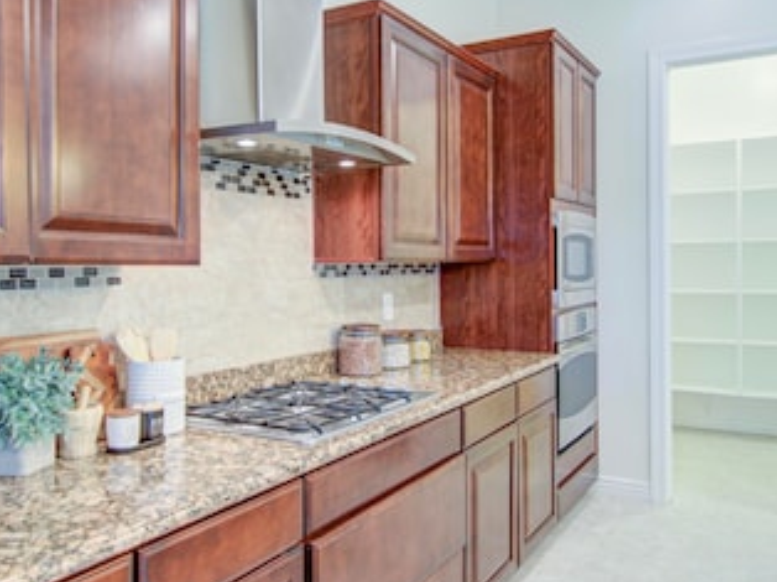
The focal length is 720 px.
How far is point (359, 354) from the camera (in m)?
2.737
